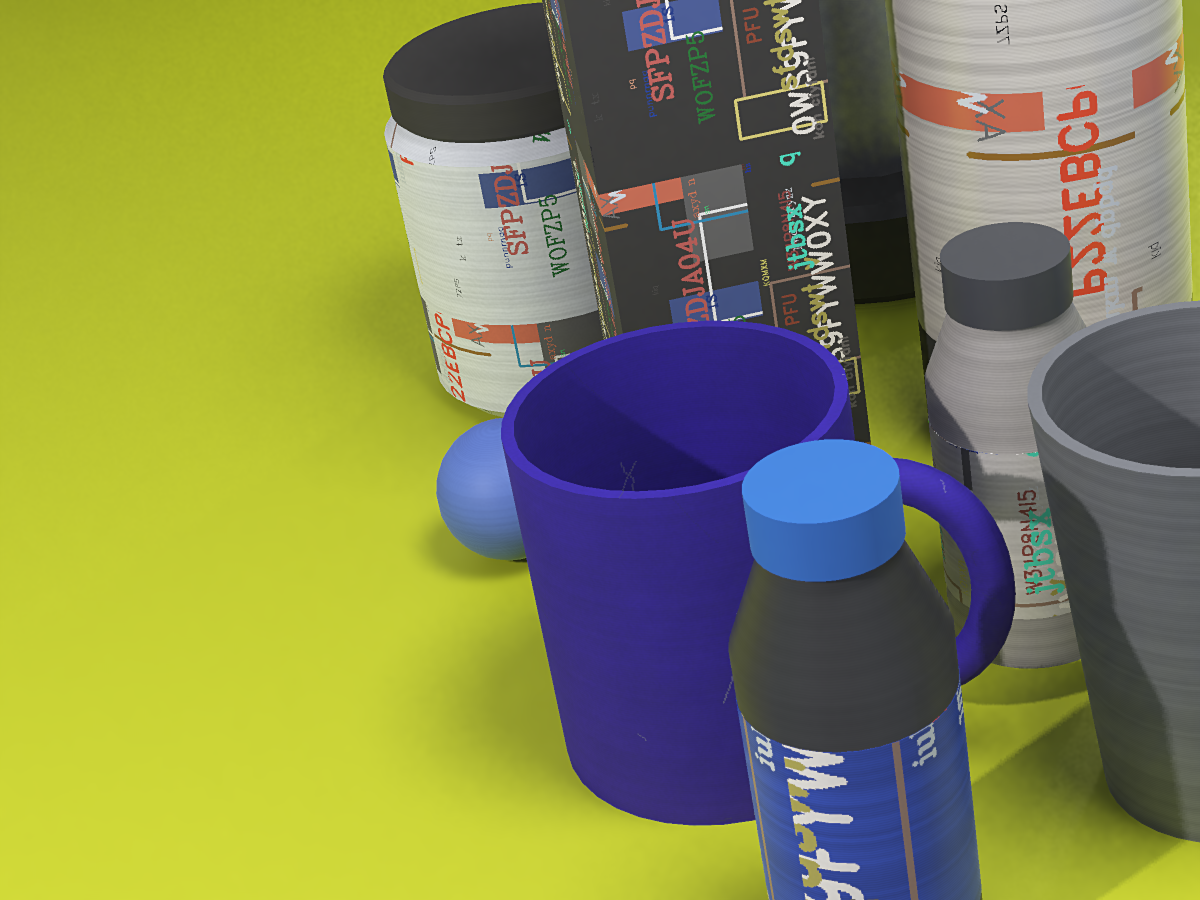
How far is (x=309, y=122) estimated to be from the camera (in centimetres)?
97.4

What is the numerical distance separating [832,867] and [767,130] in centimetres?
21.0

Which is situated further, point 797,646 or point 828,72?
point 828,72

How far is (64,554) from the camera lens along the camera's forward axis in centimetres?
69.8

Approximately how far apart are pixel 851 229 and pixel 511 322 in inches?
4.62

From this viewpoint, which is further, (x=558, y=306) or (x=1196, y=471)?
(x=558, y=306)

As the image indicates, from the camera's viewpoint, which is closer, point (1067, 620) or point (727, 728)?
point (727, 728)

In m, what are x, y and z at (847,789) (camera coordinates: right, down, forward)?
(0.048, 0.066, 0.450)

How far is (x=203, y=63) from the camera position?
1.060 metres

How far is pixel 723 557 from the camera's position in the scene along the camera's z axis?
1.656 feet

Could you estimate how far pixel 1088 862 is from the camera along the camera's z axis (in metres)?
0.510

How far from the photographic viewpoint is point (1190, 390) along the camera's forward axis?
0.515 metres

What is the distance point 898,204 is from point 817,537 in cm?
32.4

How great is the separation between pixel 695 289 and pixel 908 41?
8.4cm

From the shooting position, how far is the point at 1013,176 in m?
0.594

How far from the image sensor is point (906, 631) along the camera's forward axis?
1.446ft

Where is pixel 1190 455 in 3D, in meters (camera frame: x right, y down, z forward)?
(0.133, 0.001, 0.522)
